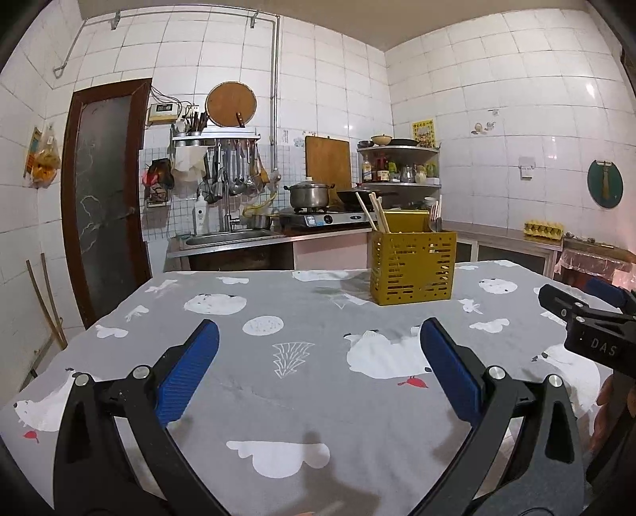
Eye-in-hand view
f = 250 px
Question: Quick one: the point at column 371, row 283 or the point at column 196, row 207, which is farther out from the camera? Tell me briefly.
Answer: It's the point at column 196, row 207.

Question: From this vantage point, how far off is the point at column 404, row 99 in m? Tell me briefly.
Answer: Around 2.06 m.

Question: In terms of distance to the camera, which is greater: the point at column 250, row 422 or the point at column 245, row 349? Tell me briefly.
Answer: The point at column 245, row 349 is further away.

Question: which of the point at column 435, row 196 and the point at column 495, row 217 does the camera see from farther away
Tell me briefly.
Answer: The point at column 435, row 196, it's more distant.

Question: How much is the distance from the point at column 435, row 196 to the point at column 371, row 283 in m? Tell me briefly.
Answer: My estimate is 1.91 m.

